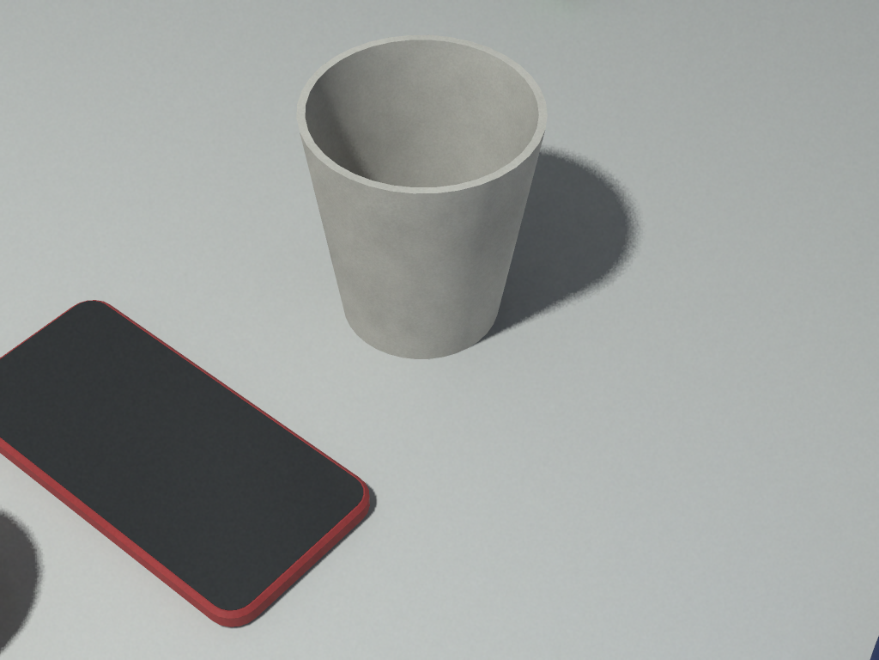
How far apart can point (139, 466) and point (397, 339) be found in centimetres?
10.6

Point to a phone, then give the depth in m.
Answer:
(172, 462), 0.545 m

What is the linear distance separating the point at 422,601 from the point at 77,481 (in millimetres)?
127

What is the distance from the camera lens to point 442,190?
51.4 centimetres

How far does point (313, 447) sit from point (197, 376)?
55 millimetres

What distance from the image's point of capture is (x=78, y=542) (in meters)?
0.531

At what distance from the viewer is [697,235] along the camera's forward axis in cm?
64.0

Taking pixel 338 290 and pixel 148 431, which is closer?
pixel 148 431

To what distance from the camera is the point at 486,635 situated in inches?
20.01

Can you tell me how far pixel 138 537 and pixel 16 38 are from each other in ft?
0.999

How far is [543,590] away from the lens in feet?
1.707

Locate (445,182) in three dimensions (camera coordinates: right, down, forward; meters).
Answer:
(0.003, -0.057, 0.607)

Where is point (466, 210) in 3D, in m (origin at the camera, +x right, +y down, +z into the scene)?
(0.009, -0.040, 0.524)

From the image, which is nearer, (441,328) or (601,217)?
(441,328)

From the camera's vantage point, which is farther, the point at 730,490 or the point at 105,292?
the point at 105,292

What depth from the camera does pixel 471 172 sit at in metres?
0.599

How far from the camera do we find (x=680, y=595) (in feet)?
1.705

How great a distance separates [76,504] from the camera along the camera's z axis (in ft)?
1.751
